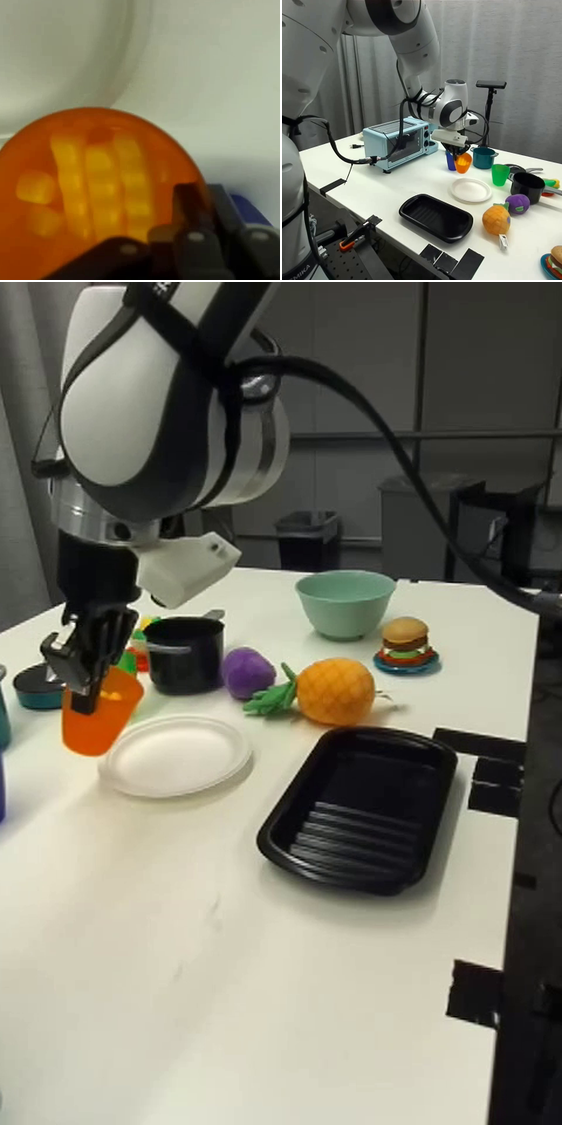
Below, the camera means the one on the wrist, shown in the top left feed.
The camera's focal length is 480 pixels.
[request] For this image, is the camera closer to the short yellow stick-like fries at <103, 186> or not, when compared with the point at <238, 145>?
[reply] Yes
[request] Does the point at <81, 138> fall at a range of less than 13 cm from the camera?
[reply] No
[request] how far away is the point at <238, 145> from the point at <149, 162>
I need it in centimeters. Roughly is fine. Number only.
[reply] 15
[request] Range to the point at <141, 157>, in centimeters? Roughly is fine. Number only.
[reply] 17
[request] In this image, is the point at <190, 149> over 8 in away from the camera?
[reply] Yes
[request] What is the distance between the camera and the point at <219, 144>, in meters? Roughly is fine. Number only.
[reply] 0.31
